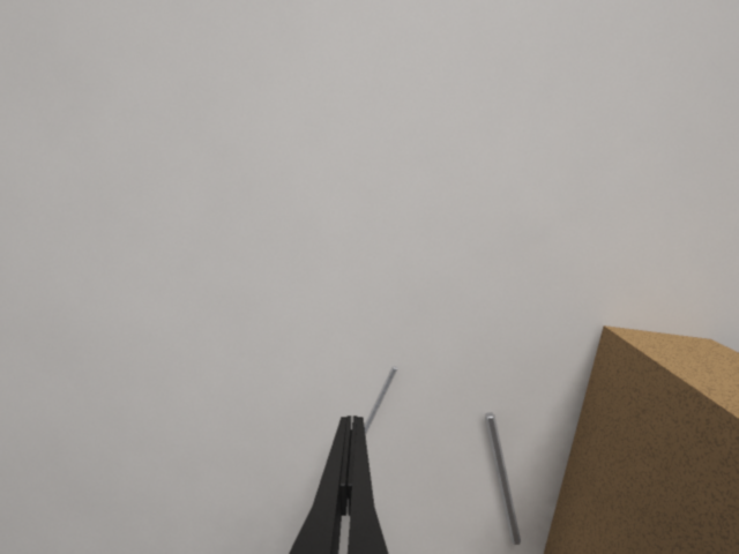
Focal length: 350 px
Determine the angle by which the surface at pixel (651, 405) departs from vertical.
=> Approx. 0 degrees
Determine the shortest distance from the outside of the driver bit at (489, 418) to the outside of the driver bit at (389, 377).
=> Approx. 5.1 centimeters
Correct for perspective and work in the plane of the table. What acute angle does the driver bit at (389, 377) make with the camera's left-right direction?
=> Approx. 68 degrees
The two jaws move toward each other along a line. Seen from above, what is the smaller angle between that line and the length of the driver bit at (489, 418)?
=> Approx. 76 degrees
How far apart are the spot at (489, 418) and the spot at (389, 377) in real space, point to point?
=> Approx. 5.5 centimeters
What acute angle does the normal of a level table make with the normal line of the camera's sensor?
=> Approx. 15 degrees
